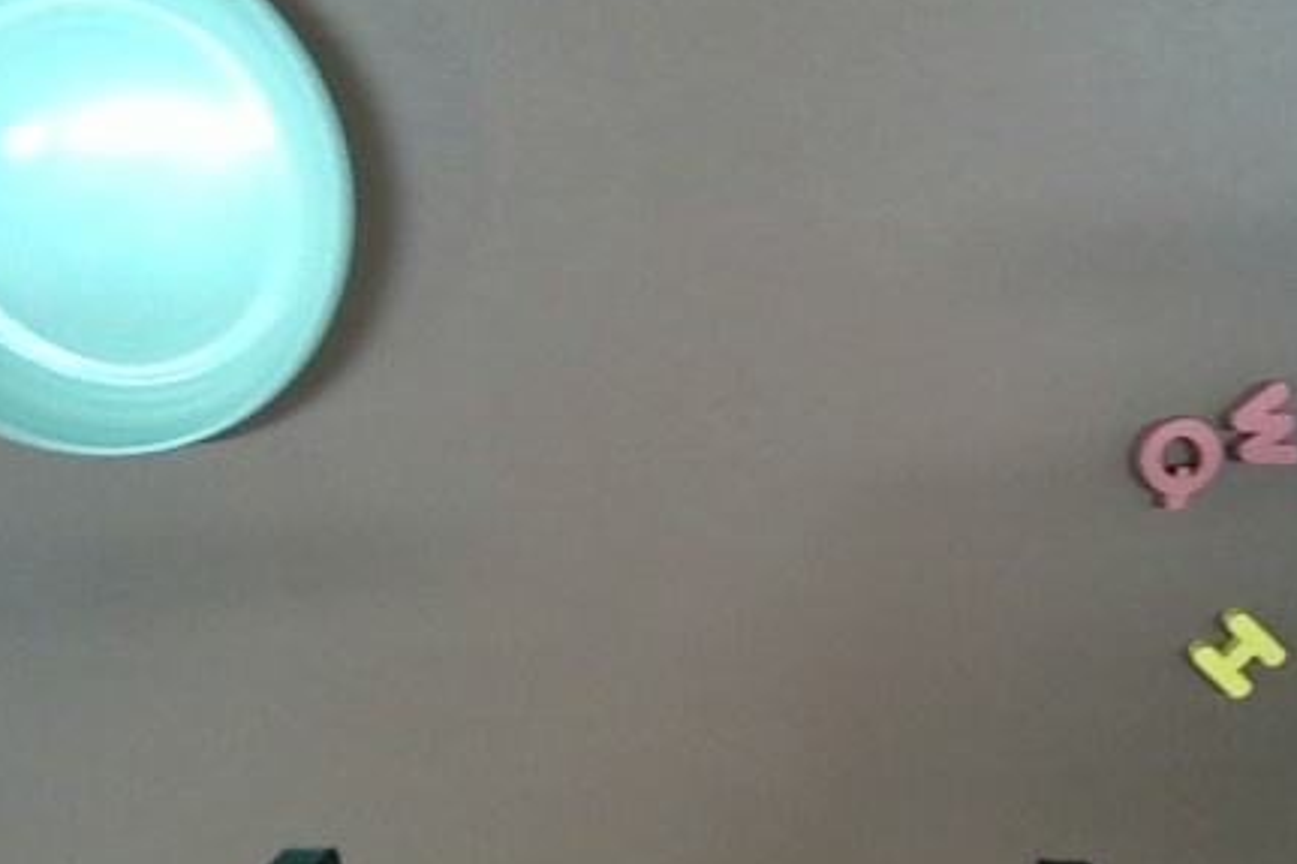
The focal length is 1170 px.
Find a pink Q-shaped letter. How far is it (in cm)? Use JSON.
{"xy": [1166, 477], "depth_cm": 48.3}
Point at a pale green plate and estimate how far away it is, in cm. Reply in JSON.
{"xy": [76, 185], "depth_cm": 44.0}
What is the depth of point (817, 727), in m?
0.52
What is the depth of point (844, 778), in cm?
52.2
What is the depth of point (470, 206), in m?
0.45
